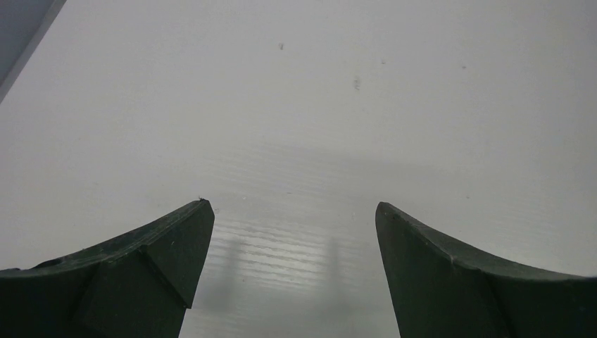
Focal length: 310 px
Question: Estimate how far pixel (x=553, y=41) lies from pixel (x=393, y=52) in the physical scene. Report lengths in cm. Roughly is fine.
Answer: 17 cm

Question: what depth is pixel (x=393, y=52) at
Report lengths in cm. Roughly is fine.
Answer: 28 cm

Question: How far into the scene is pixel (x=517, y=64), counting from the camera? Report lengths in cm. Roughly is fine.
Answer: 29 cm

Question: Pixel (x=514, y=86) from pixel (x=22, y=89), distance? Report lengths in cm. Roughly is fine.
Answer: 41 cm

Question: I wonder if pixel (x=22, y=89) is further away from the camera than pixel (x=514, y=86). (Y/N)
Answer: N

